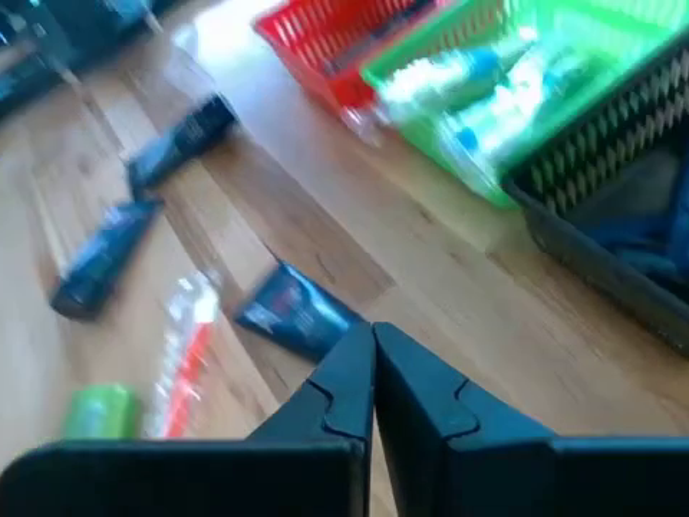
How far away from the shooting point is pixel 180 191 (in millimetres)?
345

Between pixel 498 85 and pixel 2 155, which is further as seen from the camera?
pixel 2 155

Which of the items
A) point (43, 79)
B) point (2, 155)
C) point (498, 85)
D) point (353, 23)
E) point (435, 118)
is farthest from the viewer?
point (43, 79)

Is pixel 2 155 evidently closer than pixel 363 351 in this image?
No

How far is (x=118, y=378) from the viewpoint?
0.888 ft

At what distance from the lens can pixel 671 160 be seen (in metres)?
0.243

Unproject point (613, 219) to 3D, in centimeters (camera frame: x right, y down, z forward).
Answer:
(13.4, -2.0, 23.5)

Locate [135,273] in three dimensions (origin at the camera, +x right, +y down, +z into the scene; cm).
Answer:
(-14.2, 1.0, 31.3)

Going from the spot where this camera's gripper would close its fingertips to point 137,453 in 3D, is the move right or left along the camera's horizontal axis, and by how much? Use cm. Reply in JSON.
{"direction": "left", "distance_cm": 2.3}

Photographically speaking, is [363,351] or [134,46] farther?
[134,46]

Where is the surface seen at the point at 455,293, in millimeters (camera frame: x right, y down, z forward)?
(57, 18, 241)

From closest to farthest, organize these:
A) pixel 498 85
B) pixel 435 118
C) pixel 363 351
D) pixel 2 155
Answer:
pixel 363 351
pixel 435 118
pixel 498 85
pixel 2 155

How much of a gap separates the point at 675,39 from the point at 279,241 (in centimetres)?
22.7

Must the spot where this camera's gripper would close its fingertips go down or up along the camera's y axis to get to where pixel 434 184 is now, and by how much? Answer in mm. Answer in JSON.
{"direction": "up", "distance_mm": 63}

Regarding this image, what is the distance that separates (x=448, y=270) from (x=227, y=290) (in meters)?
0.131

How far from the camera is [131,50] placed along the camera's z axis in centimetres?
49.1

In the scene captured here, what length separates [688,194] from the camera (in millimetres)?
216

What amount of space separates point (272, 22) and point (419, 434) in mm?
339

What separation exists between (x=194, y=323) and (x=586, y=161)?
8.84 inches

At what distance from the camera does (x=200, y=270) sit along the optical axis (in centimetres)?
29.8

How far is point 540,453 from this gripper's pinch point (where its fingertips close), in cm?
7.3

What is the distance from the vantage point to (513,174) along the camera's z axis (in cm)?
20.5

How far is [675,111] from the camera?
24.1 cm

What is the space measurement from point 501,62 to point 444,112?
0.200 ft

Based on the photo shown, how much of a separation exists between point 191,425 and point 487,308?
16.3 centimetres

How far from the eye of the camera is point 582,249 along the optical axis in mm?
193

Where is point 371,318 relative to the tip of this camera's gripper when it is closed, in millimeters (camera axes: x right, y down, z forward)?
(6, 13, 138)
